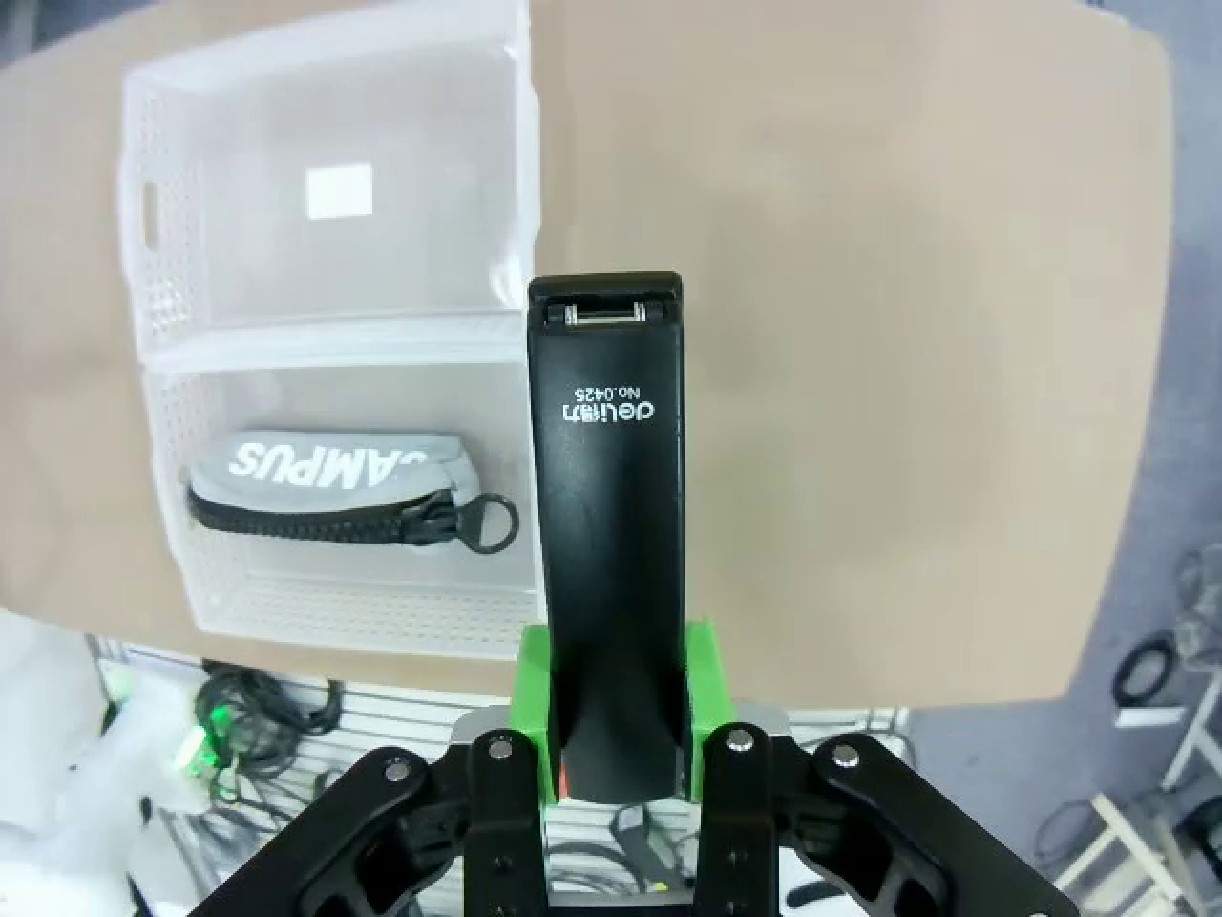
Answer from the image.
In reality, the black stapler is 1.1 inches wide.
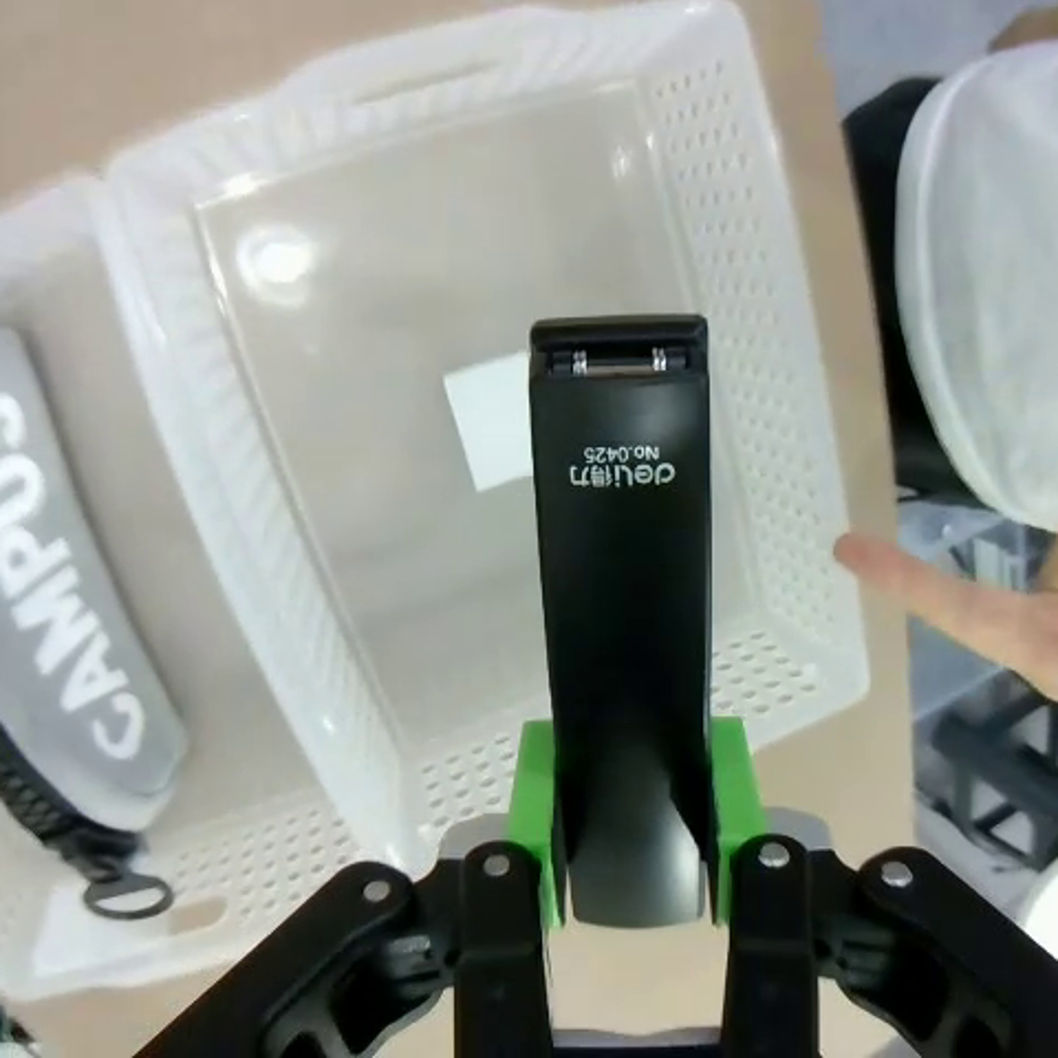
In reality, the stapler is 1.1 inches wide.
